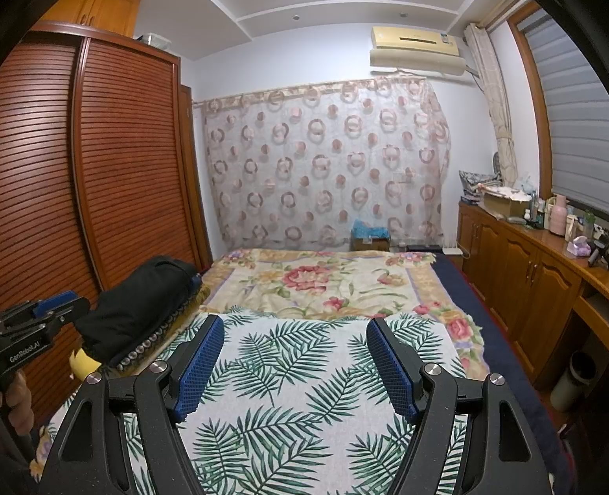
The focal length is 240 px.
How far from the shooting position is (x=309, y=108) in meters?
1.856

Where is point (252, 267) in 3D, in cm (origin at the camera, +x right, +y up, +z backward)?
(-31.1, -12.0, -142.0)

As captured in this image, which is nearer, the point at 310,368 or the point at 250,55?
the point at 310,368

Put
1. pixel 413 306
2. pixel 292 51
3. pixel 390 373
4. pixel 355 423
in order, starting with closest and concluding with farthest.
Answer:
pixel 390 373
pixel 355 423
pixel 413 306
pixel 292 51

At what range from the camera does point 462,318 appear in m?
0.779

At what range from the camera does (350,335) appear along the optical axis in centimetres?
42.6

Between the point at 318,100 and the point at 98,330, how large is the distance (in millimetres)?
2135

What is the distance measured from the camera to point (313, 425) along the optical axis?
10.05 inches

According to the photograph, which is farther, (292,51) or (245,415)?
(292,51)

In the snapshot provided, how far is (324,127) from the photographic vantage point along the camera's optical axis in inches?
74.72

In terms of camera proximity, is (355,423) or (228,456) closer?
(228,456)

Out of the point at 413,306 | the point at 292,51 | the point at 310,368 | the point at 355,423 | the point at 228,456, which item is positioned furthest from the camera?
the point at 292,51

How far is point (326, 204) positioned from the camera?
2.123m

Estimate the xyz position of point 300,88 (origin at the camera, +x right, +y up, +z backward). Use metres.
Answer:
(-0.018, 1.392, -1.798)

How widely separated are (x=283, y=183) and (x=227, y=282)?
3.885 ft

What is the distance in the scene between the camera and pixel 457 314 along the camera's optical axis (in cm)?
80.5

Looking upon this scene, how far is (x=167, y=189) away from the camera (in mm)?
1139

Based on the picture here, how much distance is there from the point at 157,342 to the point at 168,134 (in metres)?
1.191

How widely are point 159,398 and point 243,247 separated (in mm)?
2410

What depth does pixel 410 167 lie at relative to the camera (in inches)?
72.84

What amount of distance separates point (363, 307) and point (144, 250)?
1.033 m

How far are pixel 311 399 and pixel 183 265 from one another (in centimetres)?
34.3

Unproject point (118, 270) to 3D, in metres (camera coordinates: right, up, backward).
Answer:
(-0.790, -0.090, -0.804)
